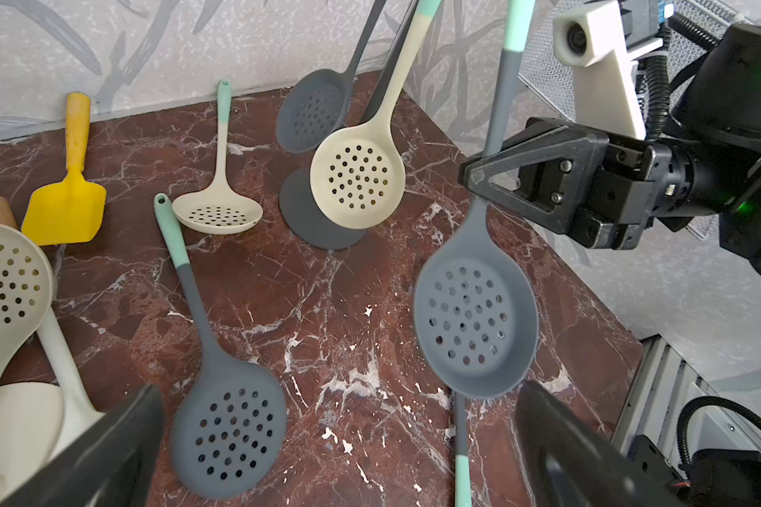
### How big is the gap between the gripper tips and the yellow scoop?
0.41 m

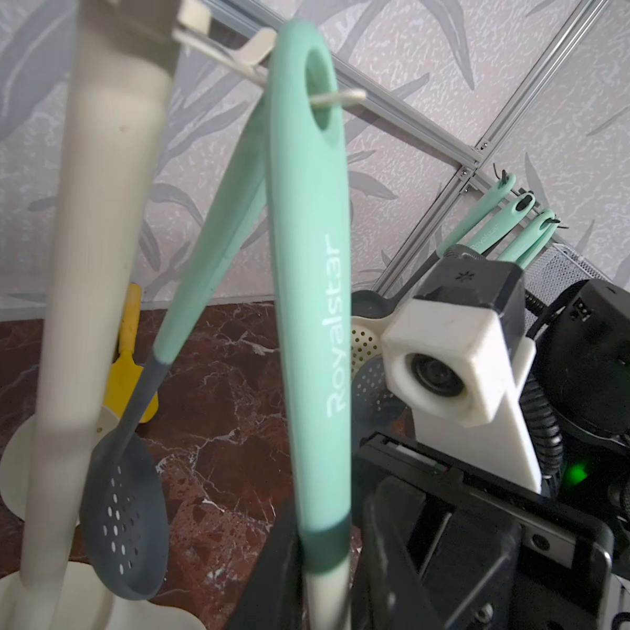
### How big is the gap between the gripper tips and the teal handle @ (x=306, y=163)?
0.08 m

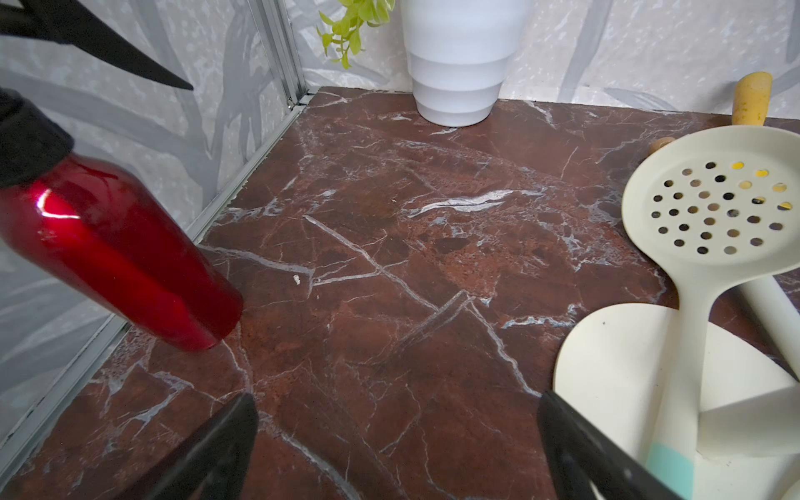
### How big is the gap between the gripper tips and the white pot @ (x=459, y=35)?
0.27 m

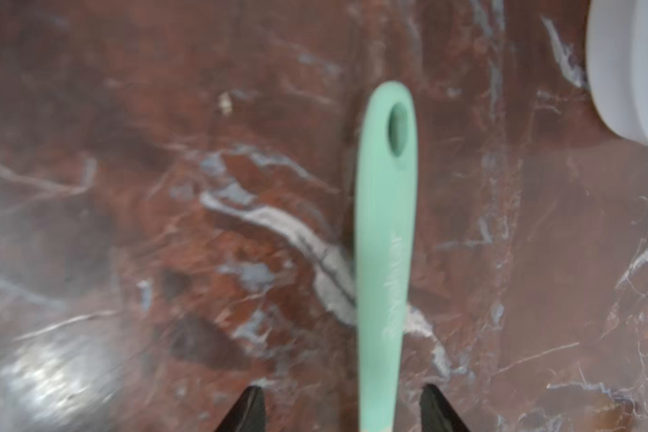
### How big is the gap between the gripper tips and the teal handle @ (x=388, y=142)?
0.07 m

